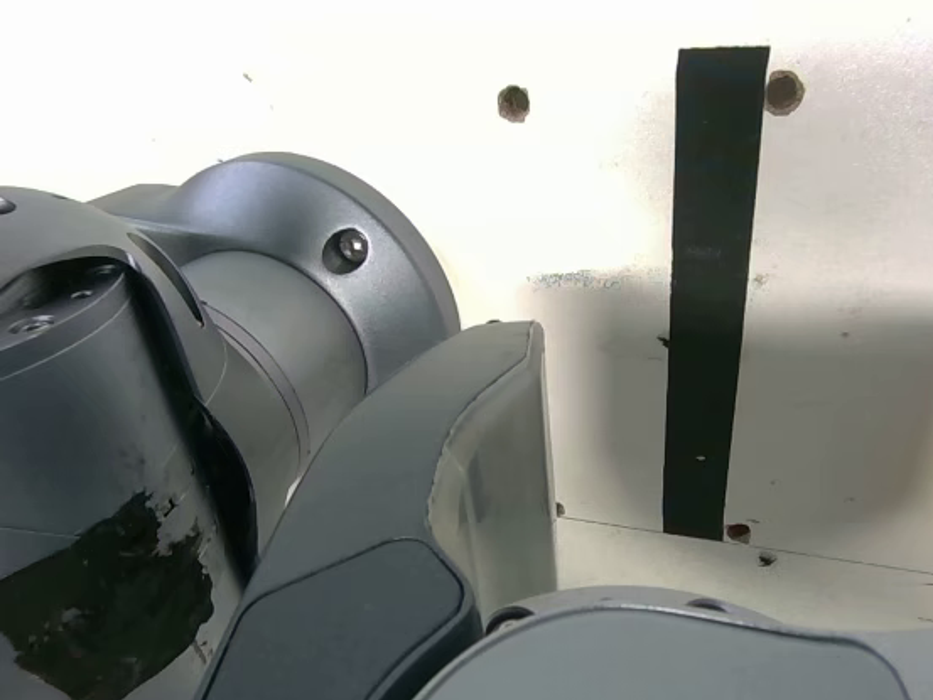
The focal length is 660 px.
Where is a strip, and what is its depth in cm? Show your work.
Location: (712, 287)
Opposite edges: (670, 286), (746, 293)
Size in pixels = √((746 − 670)² + (293 − 286)²) = 76 px
Actual size ≈ 2.0 cm
Depth = focal length × actual size / size in pixels = 660 × 2.0 / 76 = 17.4 cm
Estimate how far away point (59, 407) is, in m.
0.108
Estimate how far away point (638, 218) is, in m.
0.173
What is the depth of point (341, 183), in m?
0.185
